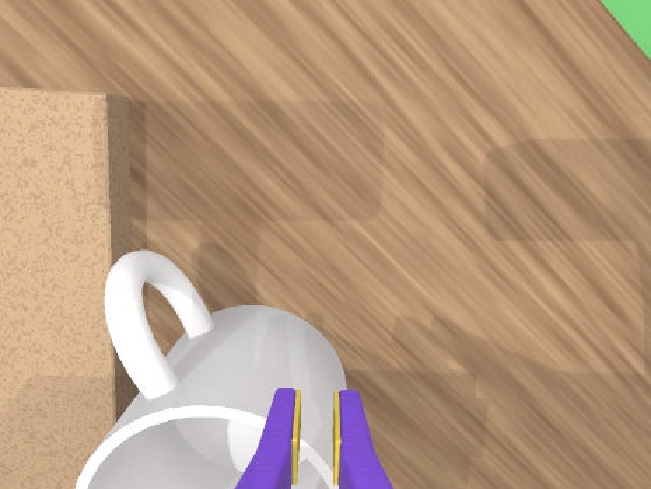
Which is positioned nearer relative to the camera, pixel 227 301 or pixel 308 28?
pixel 308 28

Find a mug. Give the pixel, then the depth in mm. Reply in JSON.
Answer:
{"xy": [210, 384], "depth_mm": 141}

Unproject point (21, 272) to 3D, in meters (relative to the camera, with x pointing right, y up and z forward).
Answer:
(-0.106, -0.010, 0.183)

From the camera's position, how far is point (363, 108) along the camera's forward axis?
18.8 cm

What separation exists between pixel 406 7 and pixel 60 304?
15.8 cm

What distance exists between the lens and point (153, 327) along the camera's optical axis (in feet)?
0.680

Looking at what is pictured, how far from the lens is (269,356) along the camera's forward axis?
0.535 feet

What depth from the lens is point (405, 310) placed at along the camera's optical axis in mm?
204

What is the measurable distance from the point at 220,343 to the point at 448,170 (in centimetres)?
10.1

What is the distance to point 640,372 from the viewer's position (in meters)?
0.207

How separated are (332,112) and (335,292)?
6.7cm

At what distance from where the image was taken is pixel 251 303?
0.204 m

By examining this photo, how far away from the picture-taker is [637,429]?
212 millimetres

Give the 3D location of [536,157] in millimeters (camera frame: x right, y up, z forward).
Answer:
(77, 31, 190)

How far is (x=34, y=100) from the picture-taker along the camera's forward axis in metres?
0.170

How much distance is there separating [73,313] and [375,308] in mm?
110

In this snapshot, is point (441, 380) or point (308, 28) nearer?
point (308, 28)
